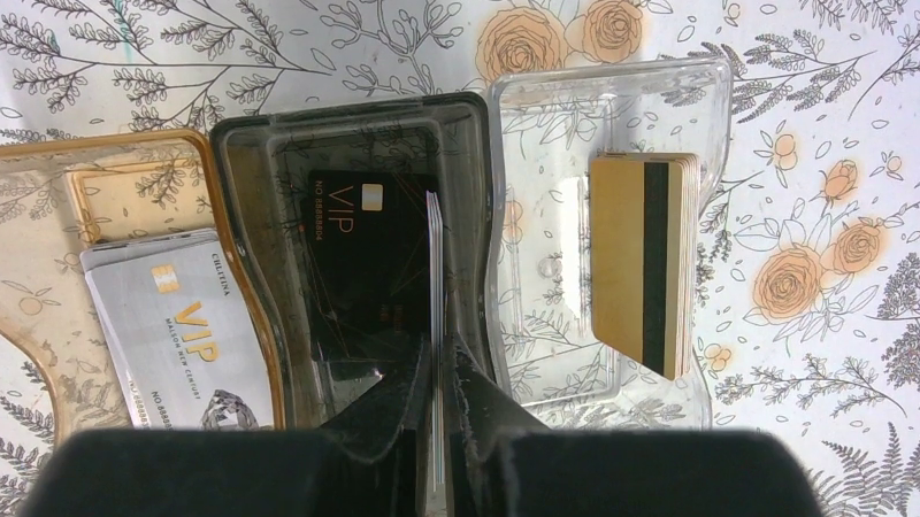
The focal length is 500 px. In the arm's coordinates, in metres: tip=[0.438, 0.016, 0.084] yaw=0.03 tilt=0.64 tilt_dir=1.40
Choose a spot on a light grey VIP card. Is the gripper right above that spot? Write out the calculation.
Light grey VIP card: at (178, 322)
Where the gripper would land: (416, 285)
Offset right in the picture ≈ -0.100 m
Offset up in the picture ≈ -0.013 m
Picture right, in the arm's axes = (cos(yaw), sin(yaw)) = (cos(0.03), sin(0.03)) = (1.000, 0.030)
Picture up, in the arm's axes = (-sin(yaw), cos(yaw)) = (-0.030, 1.000)
Move = offset right · picture right + offset up · picture up = -0.100 · (1.000, 0.030) + (-0.013) · (-0.030, 1.000) = (-0.100, -0.016) m
Goal = tip + move = (0.438, 0.016) + (-0.100, -0.016) = (0.338, 0.000) m
Length of the move = √((-0.100)² + (-0.016)²) = 0.101 m
Lined up (within 0.02 m)? 0.101 ≥ 0.02, so no
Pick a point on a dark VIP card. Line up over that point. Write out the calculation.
Dark VIP card: at (361, 207)
Where the gripper would land: (416, 285)
Offset right in the picture ≈ -0.022 m
Offset up in the picture ≈ 0.034 m
Picture right, in the arm's axes = (cos(yaw), sin(yaw)) = (cos(0.03), sin(0.03)) = (1.000, 0.030)
Picture up, in the arm's axes = (-sin(yaw), cos(yaw)) = (-0.030, 1.000)
Move = offset right · picture right + offset up · picture up = -0.022 · (1.000, 0.030) + 0.034 · (-0.030, 1.000) = (-0.023, 0.033) m
Goal = tip + move = (0.438, 0.016) + (-0.023, 0.033) = (0.415, 0.049) m
Length of the move = √((-0.023)² + 0.033²) = 0.040 m
Lined up before moving (within 0.02 m)? 0.040 ≥ 0.02, so no
